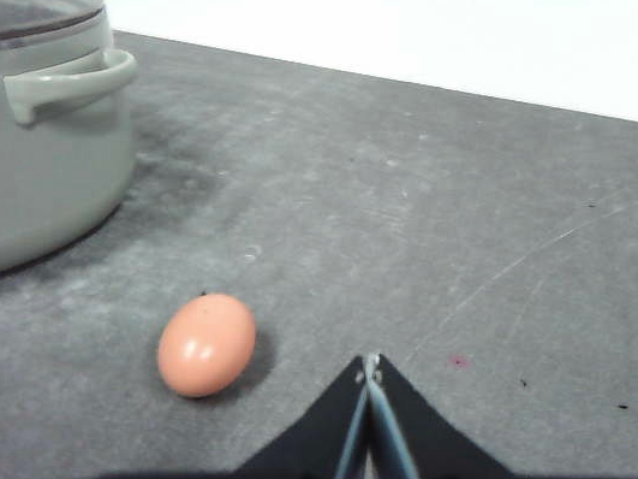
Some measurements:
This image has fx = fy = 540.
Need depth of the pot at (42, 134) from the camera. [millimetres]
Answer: Its depth is about 286 millimetres.
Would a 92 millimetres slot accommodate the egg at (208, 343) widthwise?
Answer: Yes.
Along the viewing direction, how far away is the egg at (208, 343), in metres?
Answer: 0.251 metres or so.
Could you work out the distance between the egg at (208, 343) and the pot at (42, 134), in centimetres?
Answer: That's roughly 14.7 centimetres.
